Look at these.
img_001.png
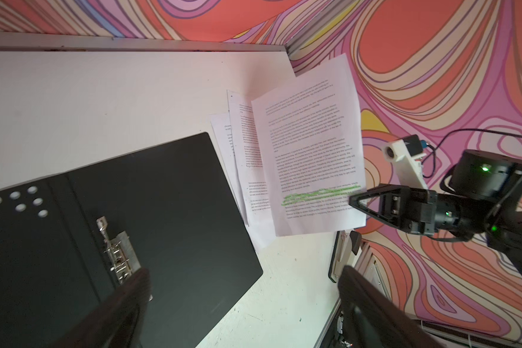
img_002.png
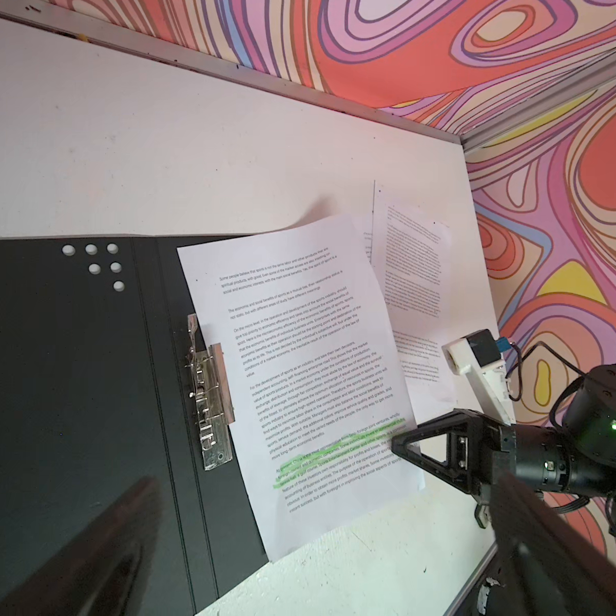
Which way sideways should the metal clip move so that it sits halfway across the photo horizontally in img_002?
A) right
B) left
A) right
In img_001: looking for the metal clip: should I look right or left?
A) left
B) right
A) left
